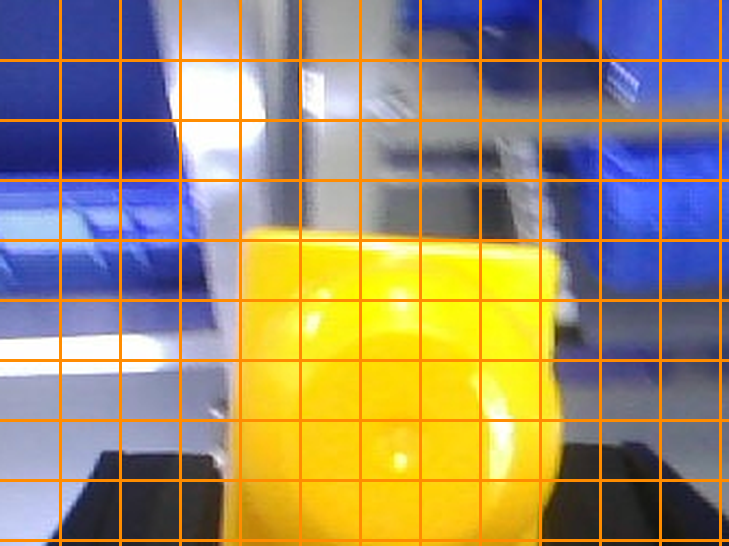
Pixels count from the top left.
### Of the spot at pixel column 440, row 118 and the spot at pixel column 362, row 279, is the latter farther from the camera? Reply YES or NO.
NO

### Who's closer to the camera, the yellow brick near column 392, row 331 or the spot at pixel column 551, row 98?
the yellow brick near column 392, row 331

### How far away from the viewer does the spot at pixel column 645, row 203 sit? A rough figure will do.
33 inches

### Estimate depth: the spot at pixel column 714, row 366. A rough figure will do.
38 inches

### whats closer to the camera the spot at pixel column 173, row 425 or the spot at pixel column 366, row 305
the spot at pixel column 366, row 305

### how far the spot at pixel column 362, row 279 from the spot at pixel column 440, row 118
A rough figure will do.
17 inches

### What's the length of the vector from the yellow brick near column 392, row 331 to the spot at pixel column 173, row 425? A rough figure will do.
43 inches

